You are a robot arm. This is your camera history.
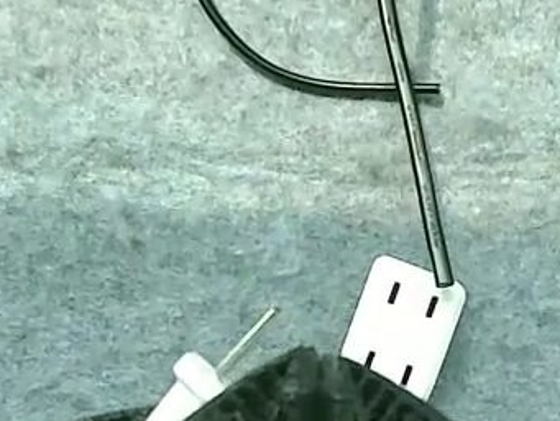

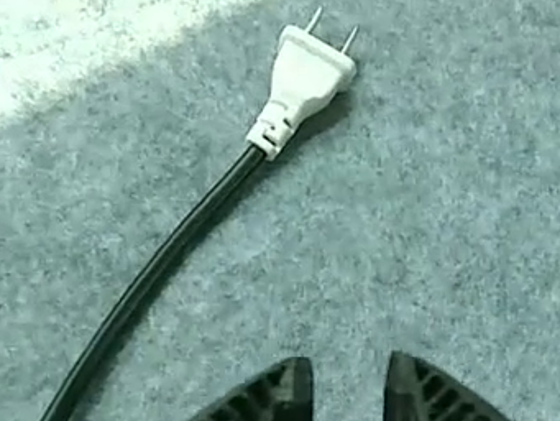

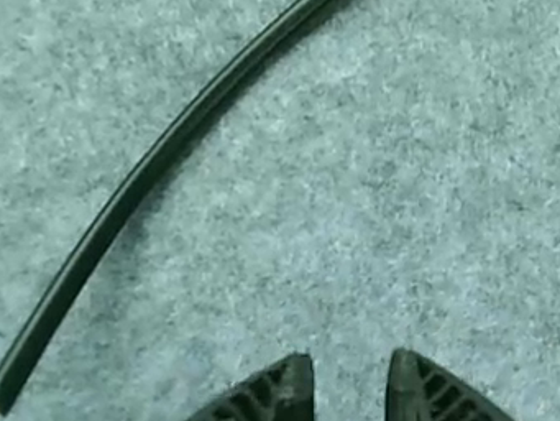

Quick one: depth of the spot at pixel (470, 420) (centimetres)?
~10.7 centimeters
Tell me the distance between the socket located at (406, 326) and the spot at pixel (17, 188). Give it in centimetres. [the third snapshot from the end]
~12.7 centimeters
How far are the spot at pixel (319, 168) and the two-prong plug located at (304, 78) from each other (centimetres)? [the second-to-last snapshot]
~2.7 centimeters
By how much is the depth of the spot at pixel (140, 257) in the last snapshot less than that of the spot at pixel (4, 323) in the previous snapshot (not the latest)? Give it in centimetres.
2.8 centimeters
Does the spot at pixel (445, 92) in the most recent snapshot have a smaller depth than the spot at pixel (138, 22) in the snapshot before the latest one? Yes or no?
Yes
